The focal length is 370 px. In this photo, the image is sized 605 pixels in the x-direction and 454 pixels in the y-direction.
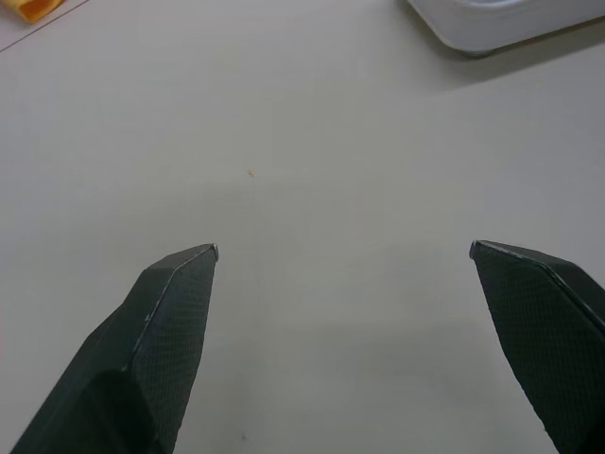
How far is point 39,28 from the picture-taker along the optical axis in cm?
32.0

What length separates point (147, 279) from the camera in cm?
7.1

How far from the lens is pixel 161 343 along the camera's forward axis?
0.06 metres

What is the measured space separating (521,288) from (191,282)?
7.0 cm

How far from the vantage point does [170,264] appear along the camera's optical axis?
78 millimetres

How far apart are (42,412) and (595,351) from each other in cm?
8.6

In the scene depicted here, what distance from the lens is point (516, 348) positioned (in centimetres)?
8.0

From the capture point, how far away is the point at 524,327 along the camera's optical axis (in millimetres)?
77

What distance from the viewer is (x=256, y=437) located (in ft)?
0.31

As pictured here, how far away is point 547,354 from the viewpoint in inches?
2.77

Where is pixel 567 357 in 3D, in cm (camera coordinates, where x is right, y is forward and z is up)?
(4.7, 6.6, -2.3)

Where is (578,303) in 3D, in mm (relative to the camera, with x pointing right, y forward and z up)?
(48, 64, -13)

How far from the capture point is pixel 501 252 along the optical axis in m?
0.09

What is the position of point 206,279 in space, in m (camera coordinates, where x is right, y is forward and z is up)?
(-0.024, 0.091, -0.013)
